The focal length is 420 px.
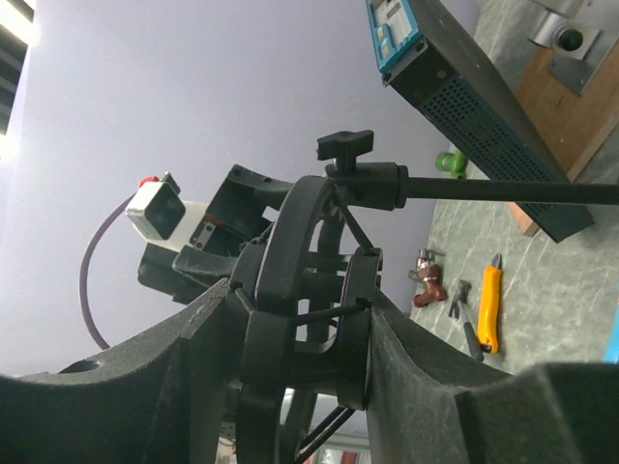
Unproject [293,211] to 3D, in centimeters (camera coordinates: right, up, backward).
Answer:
(-0.5, 0.6, -12.4)

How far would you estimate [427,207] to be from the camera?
35.84 inches

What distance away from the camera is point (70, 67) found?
82.2 cm

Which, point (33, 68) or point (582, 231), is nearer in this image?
point (582, 231)

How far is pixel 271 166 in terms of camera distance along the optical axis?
87.5 centimetres

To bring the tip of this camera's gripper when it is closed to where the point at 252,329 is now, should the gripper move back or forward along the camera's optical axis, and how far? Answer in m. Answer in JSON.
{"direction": "back", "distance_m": 0.044}

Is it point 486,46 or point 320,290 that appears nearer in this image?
point 320,290

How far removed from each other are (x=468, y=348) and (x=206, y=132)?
0.630 metres

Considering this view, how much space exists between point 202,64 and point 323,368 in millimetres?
854

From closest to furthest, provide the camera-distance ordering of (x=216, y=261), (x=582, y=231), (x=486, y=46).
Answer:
(x=216, y=261), (x=582, y=231), (x=486, y=46)

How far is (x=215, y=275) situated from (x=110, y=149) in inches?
24.31

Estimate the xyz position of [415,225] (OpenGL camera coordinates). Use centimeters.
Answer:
(23.1, 1.4, -91.3)

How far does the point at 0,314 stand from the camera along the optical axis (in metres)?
0.850

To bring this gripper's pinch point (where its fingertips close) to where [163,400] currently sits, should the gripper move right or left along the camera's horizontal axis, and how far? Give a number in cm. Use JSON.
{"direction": "left", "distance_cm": 2.0}

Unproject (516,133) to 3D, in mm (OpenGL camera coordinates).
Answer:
(183, 87, -365)

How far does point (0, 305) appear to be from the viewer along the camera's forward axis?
849 mm

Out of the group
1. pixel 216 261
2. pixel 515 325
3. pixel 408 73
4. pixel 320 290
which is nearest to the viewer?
pixel 320 290

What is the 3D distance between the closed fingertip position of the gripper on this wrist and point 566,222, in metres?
0.396

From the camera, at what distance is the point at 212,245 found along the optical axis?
39.6cm

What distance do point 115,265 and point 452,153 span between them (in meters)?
0.734

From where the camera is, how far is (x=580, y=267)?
459 millimetres

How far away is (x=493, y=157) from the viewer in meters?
0.382

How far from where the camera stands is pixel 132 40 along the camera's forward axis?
32.64 inches

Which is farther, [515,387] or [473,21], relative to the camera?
[473,21]

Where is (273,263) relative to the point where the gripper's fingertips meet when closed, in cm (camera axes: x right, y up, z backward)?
(-0.6, 1.0, 3.7)

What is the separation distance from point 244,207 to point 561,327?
1.242 ft

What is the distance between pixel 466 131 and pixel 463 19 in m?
0.669
